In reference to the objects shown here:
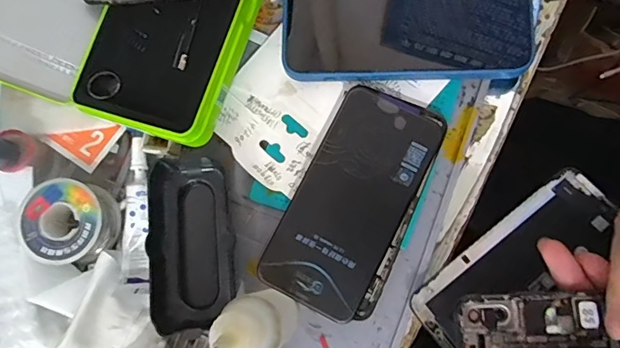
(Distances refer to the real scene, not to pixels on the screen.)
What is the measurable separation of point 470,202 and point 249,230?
150 millimetres

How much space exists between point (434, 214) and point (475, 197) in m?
0.03

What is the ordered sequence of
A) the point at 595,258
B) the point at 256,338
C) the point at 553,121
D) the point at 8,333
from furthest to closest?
the point at 553,121 > the point at 8,333 > the point at 595,258 > the point at 256,338

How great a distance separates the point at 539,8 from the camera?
322mm

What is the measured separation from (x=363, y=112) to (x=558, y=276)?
14.7cm

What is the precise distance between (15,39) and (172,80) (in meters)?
0.12

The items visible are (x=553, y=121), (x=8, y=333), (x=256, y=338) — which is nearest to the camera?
(x=256, y=338)

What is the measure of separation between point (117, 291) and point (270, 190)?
0.12m

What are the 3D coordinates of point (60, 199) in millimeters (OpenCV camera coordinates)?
(-160, 17, 293)

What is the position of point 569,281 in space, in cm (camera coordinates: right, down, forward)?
(14.2, 5.8, 24.9)

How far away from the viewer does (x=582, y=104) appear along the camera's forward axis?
100.4 cm

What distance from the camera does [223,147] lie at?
12.54 inches

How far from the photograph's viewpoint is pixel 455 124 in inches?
12.04

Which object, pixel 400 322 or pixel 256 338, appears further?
pixel 400 322

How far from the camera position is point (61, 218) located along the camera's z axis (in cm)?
29.5

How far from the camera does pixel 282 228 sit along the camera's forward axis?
29.0 centimetres

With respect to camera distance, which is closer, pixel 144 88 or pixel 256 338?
pixel 256 338

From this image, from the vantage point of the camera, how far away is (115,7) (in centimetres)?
31.4

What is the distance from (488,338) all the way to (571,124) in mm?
395

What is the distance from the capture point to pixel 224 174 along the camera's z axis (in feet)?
1.04

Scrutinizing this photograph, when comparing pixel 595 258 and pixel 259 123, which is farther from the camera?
pixel 259 123

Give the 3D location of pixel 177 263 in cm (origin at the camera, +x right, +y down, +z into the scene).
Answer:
(-8.8, 5.9, 30.4)

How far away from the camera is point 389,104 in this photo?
0.30 meters
